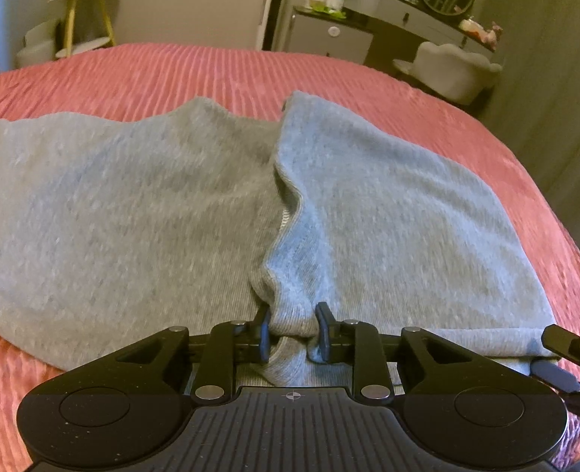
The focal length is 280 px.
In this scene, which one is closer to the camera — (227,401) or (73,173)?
(227,401)

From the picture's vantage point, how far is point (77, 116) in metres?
0.23

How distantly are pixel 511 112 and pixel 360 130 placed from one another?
1532mm

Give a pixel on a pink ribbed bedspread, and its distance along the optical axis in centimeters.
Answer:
[179, 72], 36.1 centimeters

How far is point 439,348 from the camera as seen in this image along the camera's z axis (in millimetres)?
80

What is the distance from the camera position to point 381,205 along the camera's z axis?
0.23 m

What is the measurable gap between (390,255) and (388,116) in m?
0.31

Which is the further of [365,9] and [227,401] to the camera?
[365,9]

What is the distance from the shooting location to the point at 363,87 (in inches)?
18.21

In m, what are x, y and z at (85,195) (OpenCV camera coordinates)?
(-0.159, -0.033, 0.178)

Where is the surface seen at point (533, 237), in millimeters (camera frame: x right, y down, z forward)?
(385, -1, 327)

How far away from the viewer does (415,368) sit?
2.90 inches

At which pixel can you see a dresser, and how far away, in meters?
(348, 32), 1.180 meters

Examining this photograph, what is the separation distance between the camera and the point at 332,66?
0.50 meters

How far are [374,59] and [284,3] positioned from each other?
0.62m

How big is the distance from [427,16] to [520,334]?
165.1cm

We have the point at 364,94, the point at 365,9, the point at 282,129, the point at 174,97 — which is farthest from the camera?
the point at 365,9

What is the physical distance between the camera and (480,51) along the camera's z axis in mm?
1148

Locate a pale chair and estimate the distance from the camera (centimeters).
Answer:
(452, 72), 109.4 centimeters

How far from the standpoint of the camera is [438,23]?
1.08 metres
